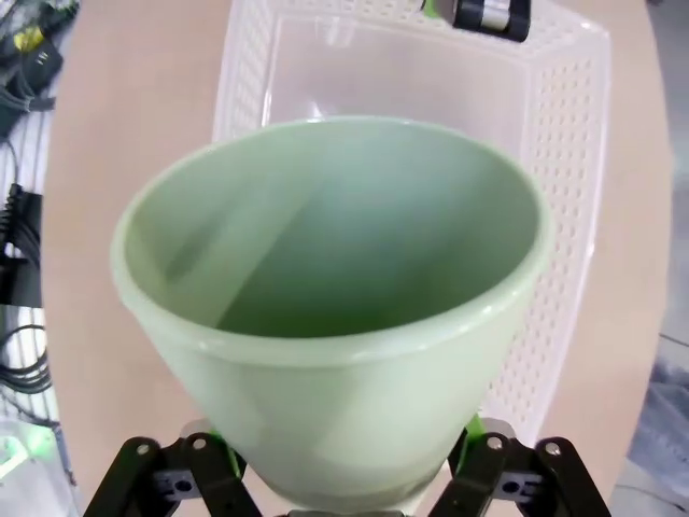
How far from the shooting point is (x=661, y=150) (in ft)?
0.970

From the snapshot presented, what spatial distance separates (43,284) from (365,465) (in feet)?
0.980

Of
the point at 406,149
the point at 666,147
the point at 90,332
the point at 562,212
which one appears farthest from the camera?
the point at 666,147

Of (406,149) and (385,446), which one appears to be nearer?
(385,446)

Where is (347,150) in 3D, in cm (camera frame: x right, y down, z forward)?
(0.1, -3.6, 11.1)

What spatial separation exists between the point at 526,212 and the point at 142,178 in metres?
0.255

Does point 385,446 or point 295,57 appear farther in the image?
point 295,57

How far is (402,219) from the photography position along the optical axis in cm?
11.7

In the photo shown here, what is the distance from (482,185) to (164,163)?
23.0 cm

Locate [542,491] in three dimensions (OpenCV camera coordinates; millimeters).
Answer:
(53, 58, 84)

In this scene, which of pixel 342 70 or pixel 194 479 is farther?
pixel 342 70

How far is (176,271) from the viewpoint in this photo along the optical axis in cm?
9.4

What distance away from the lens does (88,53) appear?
0.227 m

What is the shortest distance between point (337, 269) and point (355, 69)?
0.630 feet

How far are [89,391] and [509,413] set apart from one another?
0.330 metres

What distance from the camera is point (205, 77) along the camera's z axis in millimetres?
244

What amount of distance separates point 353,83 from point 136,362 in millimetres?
260

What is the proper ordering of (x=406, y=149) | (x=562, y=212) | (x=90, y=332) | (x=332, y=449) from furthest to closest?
(x=90, y=332) > (x=562, y=212) > (x=406, y=149) > (x=332, y=449)

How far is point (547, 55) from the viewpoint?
230 mm

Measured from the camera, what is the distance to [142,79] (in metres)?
0.238

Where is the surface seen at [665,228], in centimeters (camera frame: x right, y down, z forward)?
(33.2, -4.5, 30.6)

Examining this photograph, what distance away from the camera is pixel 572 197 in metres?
0.220

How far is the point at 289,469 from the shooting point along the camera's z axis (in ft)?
0.255
